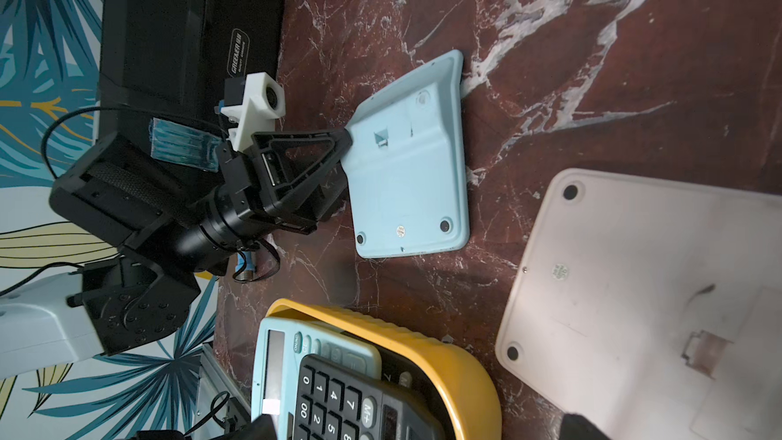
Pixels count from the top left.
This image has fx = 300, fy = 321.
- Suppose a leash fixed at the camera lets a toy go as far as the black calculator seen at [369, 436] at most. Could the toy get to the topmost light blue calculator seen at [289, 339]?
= no
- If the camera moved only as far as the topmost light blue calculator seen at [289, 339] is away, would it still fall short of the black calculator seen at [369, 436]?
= no
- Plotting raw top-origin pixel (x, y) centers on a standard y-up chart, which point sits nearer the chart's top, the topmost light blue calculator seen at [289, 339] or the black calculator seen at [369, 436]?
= the black calculator
